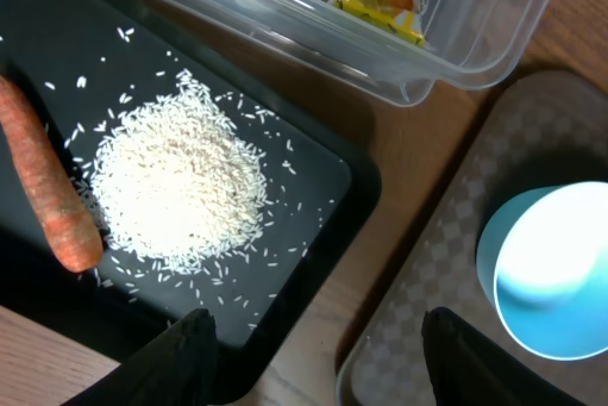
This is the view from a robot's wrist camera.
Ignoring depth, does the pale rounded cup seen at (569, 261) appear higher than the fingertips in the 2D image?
Yes.
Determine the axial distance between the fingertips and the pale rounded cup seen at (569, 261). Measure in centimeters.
I'd say 16.9 centimeters.
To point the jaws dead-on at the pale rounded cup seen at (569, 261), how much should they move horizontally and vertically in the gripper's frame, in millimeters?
It's 193 millimeters to the right and 104 millimeters down.
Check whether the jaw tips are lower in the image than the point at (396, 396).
No.
